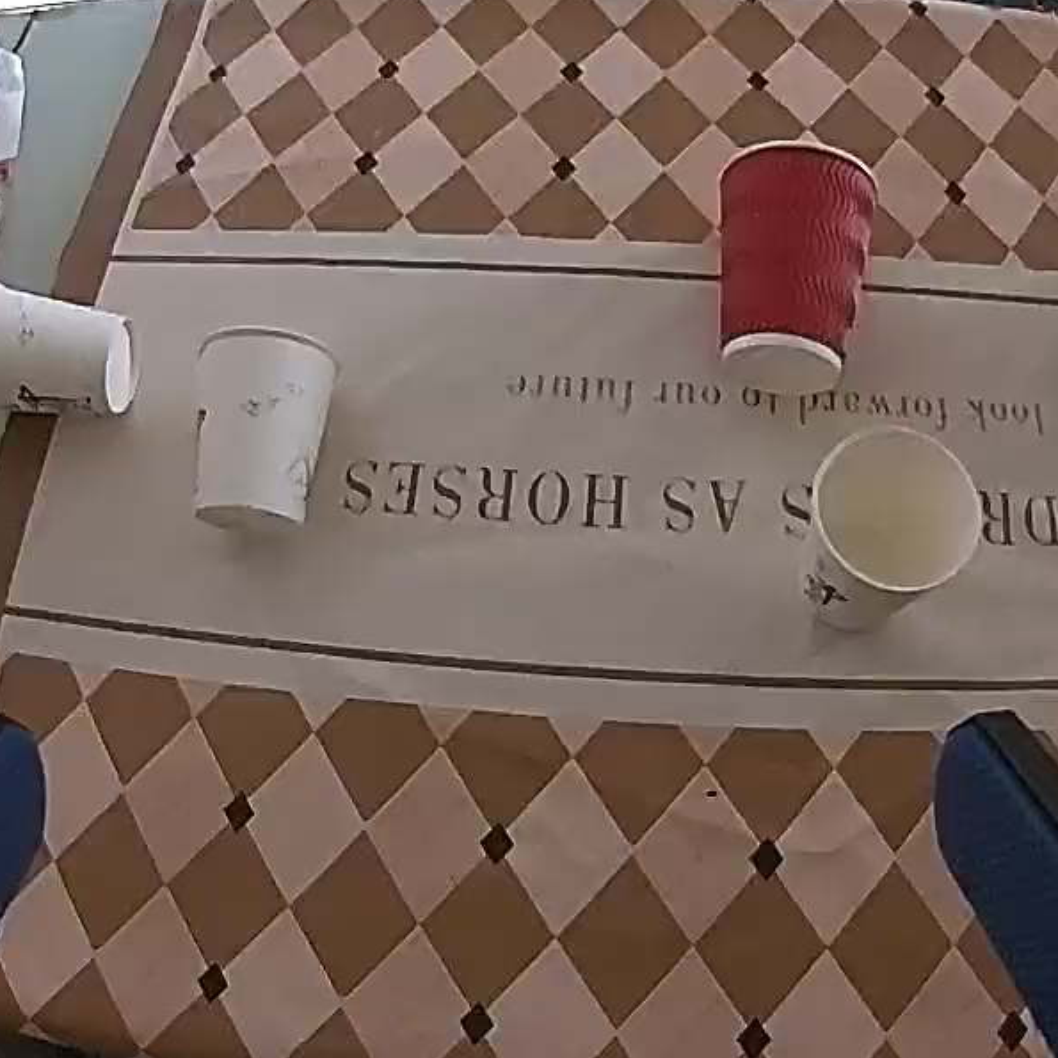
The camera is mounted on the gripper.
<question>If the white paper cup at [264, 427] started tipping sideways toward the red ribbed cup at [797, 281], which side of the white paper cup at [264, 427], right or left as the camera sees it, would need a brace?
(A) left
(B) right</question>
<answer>B</answer>
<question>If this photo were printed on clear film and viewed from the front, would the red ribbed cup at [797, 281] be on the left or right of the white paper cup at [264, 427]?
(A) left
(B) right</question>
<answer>B</answer>
